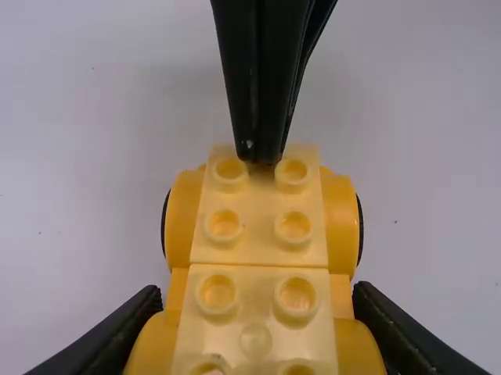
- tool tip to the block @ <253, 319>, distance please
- 1.4 inches
